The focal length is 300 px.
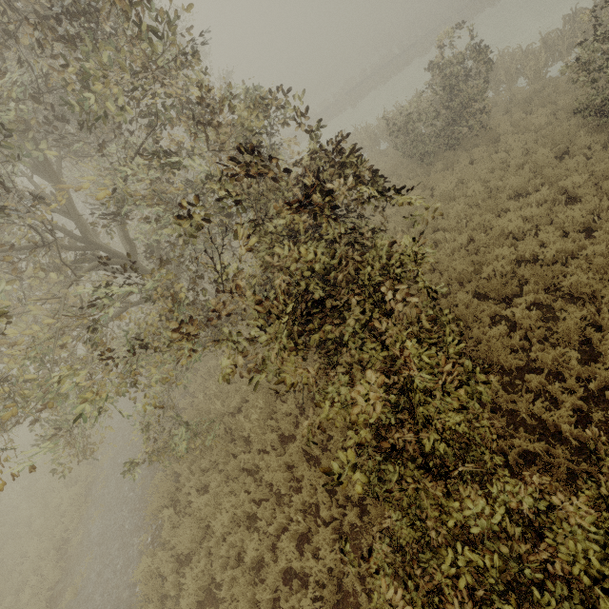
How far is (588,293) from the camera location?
636cm

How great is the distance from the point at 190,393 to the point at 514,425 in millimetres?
11220

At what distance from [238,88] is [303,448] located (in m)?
9.11

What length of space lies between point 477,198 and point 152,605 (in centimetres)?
1458

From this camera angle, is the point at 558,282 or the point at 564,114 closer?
the point at 558,282

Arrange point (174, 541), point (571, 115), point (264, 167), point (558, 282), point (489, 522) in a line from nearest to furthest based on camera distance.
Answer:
1. point (489, 522)
2. point (264, 167)
3. point (558, 282)
4. point (174, 541)
5. point (571, 115)

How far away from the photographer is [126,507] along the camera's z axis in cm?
1012

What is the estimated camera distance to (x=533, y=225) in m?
8.70

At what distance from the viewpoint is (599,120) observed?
10039 mm

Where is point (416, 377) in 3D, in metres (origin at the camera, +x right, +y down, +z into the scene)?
(0.80, 0.52, 2.18)

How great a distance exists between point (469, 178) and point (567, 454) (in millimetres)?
10117

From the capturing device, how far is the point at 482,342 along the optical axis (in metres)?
6.77

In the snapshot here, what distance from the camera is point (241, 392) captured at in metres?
10.5

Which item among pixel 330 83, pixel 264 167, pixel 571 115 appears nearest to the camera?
pixel 264 167

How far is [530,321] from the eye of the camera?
6.53 meters

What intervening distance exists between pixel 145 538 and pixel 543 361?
11242 millimetres

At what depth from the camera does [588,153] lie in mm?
9328

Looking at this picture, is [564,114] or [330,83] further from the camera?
[330,83]

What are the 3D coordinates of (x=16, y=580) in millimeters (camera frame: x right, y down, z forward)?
(-9564, 9185, 10117)

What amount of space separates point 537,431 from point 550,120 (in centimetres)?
1231

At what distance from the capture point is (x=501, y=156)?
456 inches

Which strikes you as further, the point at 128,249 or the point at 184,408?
the point at 184,408
